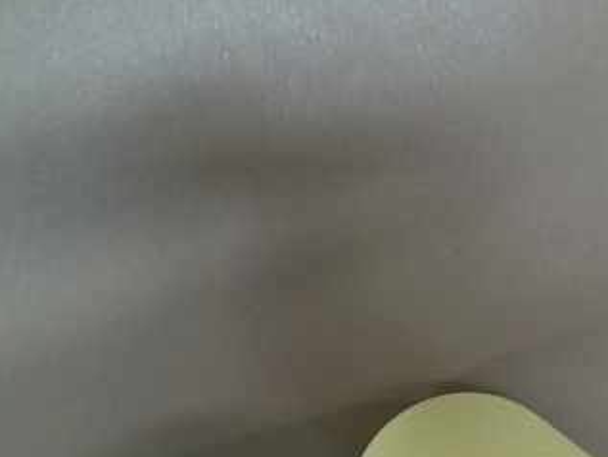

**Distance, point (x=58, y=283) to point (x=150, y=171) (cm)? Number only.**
3.4

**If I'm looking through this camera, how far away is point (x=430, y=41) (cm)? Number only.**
17.3

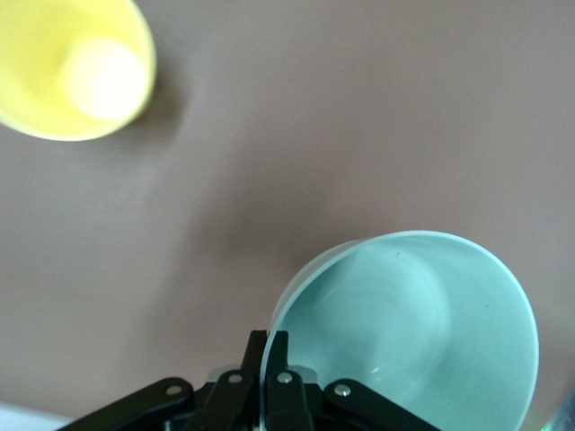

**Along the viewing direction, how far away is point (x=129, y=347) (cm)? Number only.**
25.9

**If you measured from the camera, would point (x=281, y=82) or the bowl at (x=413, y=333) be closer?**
bowl at (x=413, y=333)

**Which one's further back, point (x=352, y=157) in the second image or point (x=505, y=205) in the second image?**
point (x=505, y=205) in the second image

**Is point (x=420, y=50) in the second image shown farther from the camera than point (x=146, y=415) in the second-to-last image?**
Yes

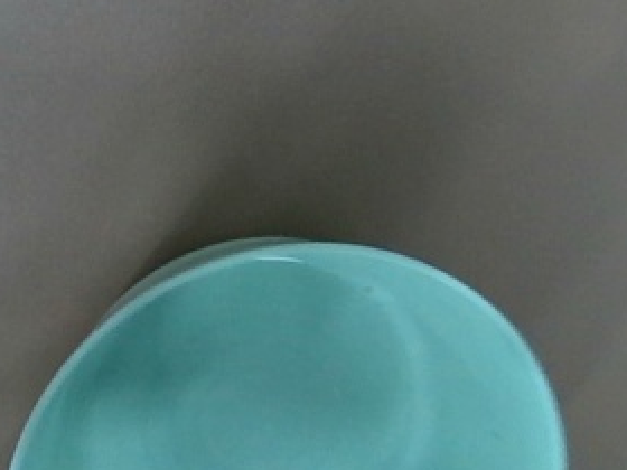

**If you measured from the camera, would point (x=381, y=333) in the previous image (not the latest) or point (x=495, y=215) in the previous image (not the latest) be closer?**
point (x=381, y=333) in the previous image (not the latest)

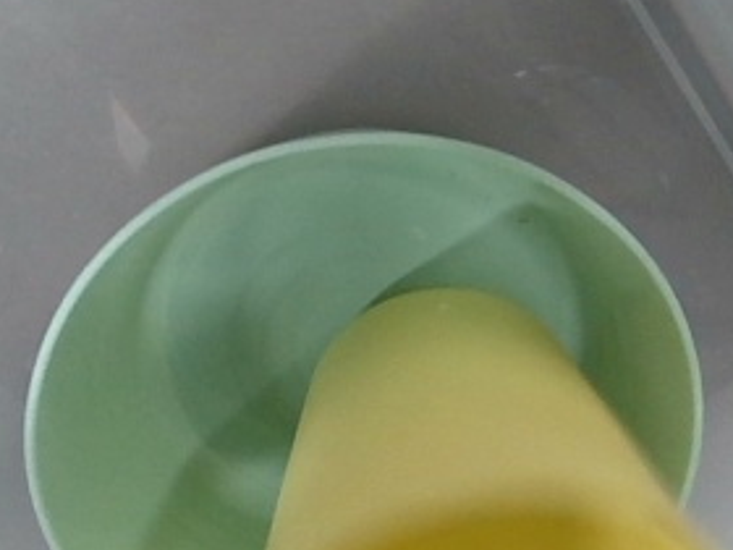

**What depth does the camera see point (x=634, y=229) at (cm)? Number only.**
21.4

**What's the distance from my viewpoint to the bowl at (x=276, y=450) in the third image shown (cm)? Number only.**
22.2

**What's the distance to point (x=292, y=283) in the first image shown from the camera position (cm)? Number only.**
18.2

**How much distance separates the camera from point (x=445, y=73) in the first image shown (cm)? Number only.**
17.5

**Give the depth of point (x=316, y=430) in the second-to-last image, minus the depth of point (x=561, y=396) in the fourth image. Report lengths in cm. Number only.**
5.4

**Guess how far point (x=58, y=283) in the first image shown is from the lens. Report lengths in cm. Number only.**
18.0

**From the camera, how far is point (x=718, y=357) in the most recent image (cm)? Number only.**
22.7

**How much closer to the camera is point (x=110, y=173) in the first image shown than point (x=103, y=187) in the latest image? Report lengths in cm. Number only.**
3.1

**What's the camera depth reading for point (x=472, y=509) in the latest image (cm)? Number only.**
13.6

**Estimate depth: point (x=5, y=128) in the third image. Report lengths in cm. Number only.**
18.3

